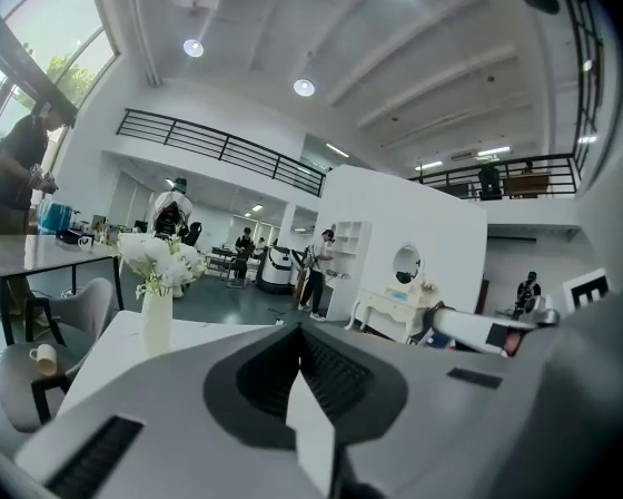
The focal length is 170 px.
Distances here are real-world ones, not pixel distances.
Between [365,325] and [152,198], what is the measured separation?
664.4 centimetres

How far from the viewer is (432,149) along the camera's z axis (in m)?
3.953

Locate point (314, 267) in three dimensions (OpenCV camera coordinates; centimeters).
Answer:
(3.9, 25.2, 229.5)

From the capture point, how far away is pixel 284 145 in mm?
3247

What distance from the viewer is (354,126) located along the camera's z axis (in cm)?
395.6

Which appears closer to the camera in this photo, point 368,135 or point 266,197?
point 266,197

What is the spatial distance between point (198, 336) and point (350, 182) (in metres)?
3.064

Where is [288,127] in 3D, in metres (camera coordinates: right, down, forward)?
(-0.461, -2.749, 3.228)

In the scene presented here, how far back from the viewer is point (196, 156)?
2345mm

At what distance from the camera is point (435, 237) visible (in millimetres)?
1602

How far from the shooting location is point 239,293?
7.708 ft

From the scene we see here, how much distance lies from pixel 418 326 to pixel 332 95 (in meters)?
4.848

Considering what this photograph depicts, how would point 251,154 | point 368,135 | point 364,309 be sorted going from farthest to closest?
point 368,135 > point 251,154 > point 364,309

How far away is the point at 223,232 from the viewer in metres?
5.192

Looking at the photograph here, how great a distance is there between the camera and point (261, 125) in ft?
9.665

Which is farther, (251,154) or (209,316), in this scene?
(251,154)

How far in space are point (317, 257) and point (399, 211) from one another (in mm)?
1225

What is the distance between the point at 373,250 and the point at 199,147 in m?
3.498

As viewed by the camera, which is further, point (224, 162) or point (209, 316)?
point (224, 162)

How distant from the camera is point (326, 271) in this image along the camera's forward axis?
2421mm

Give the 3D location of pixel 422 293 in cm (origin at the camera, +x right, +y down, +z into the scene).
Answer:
(112.5, 44.9, 155.4)

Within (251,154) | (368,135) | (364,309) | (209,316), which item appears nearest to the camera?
(209,316)

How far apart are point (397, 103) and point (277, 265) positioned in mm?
4363
